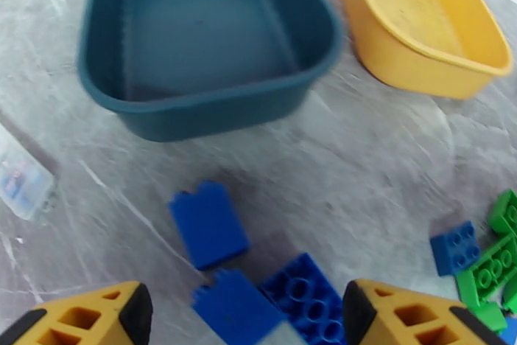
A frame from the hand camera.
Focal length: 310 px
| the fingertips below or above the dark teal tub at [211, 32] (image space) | below |
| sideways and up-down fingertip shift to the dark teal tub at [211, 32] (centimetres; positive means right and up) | -3.3, +5.3 |
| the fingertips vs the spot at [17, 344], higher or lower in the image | higher |
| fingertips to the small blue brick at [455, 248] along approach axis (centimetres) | 5.6 |
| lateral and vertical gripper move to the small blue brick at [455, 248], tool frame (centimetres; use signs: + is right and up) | +14.0, -5.5 |
